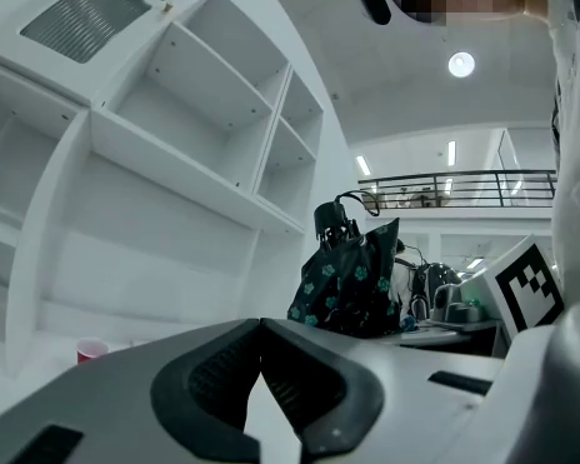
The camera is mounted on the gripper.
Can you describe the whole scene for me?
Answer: A dark gripper points into a bright indoor room with white, mostly empty shelves on the left. Near the middle is dark fabric with a teal flower pattern, and a black and white square marker is on the right. Behind them are a cluttered desk area and an upper level with a black railing.
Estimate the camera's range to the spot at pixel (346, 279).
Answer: 172 mm
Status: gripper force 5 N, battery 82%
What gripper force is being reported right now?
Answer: 5 N
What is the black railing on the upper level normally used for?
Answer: It keeps people from falling off the edge of the upper floor.
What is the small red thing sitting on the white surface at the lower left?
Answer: It looks like a red cup
